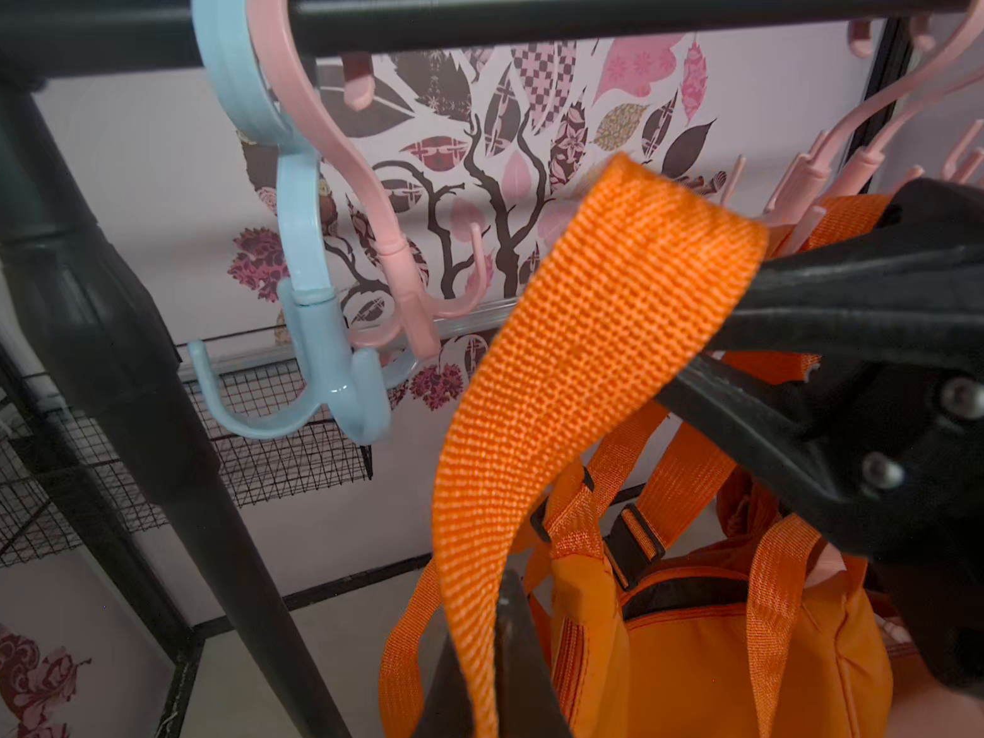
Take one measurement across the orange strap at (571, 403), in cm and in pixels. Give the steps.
Real size ≈ 7.1 cm
Edge pixels: (450, 629), (686, 190)
Size in the image = √((686 - 450)² + (629 - 190)²) = 498 px
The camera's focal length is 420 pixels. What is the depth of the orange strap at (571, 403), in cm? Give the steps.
Depth = focal length × real size / size in the image = 420 × 7.1 / 498 = 6.0 cm
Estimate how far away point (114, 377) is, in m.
0.125
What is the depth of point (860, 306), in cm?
7.8
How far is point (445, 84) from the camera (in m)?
0.478
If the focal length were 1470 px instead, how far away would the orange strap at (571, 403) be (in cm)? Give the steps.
Depth = focal length × real size / size in the image = 1470 × 7.1 / 498 = 21.0 cm
